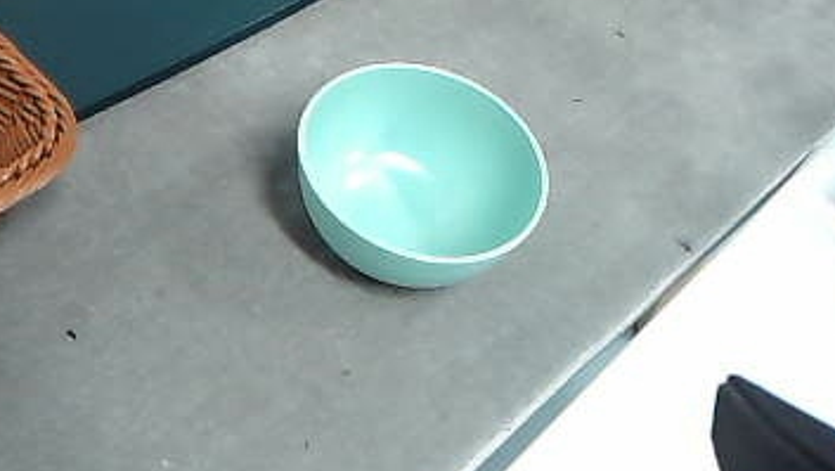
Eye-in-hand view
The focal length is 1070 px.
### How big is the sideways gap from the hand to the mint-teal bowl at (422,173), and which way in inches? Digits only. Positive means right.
2.0

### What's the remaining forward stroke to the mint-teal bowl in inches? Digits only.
15.8

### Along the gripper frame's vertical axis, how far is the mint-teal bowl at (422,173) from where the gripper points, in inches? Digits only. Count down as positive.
5.1

